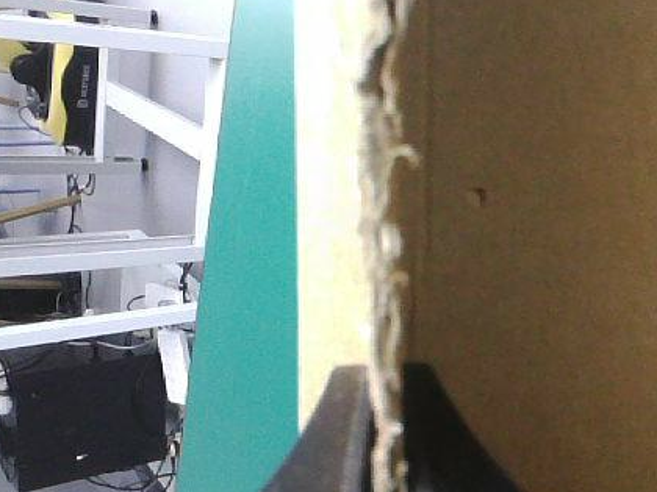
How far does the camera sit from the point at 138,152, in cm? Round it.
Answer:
roughly 338 centimeters
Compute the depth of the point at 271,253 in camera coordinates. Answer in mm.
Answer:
roughly 539 millimeters
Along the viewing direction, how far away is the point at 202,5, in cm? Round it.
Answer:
roughly 278 centimeters
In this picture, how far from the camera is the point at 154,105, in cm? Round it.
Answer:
roughly 299 centimeters
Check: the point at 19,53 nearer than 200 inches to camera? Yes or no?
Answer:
yes
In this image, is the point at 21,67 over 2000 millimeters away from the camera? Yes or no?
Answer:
yes
